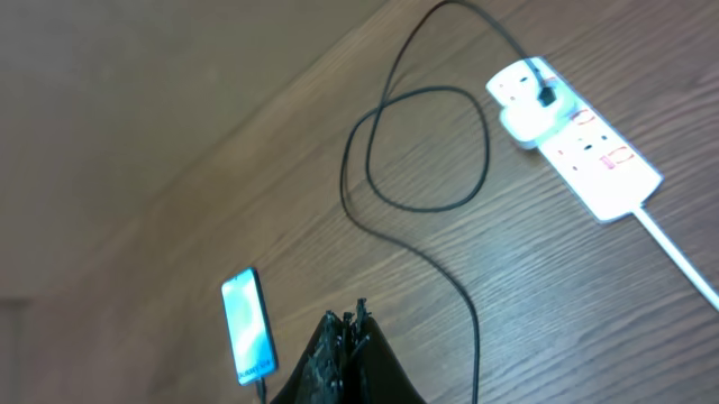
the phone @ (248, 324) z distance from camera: 0.549 m.
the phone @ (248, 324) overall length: 0.157 m.
